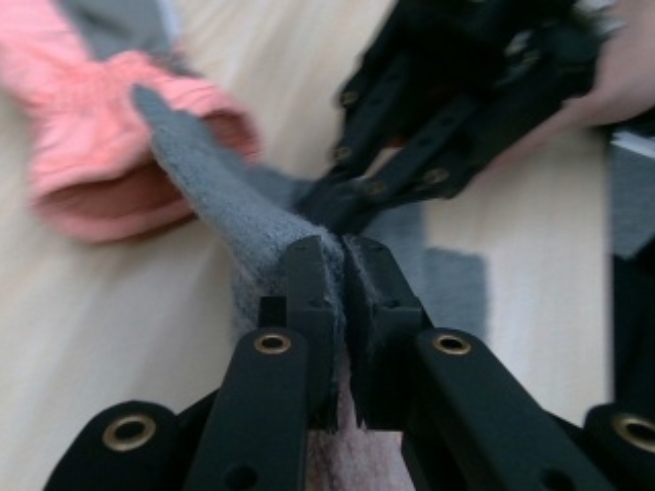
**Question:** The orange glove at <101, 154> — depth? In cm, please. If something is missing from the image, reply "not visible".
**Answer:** Approximately 16.5 cm.

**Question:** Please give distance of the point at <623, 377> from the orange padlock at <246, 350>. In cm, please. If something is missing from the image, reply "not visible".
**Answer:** not visible

